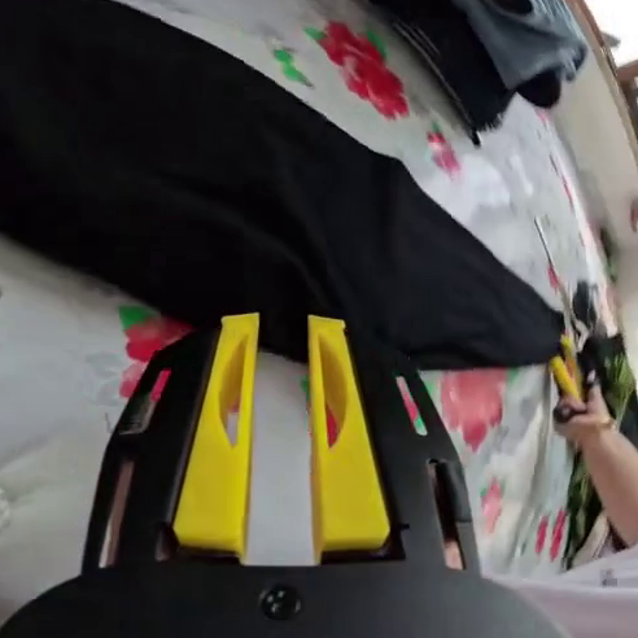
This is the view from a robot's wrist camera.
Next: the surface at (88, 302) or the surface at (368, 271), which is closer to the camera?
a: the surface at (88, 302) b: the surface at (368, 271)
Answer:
a
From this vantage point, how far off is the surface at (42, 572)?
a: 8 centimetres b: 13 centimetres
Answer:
b
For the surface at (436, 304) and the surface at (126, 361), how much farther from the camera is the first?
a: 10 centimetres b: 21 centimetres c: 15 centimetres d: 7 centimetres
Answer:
b
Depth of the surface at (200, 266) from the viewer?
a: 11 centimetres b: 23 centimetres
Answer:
b
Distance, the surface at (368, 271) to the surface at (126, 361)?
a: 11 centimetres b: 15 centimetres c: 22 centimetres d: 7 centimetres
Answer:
c
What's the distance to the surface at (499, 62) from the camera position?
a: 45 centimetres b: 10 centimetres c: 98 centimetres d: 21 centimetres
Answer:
a
